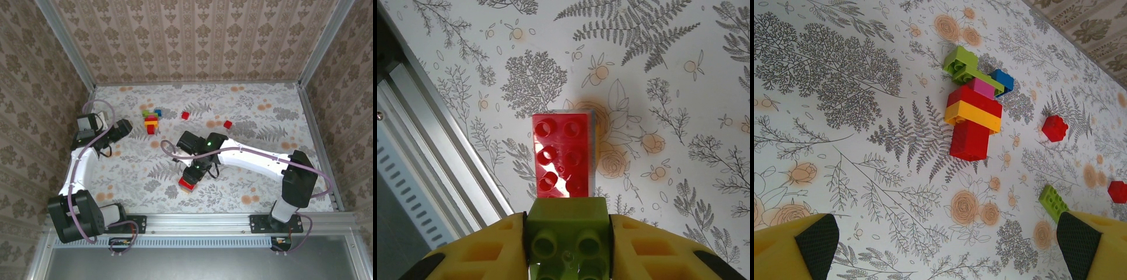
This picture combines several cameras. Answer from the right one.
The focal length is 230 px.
Width-wise, the red square brick at 970,140 comes in at 0.04 m.
Judging by eye, the yellow brick at 972,115 is 0.26 m from the camera.
Out of the blue brick at 1005,79 and the red square brick at 970,140, closest to the camera is the red square brick.
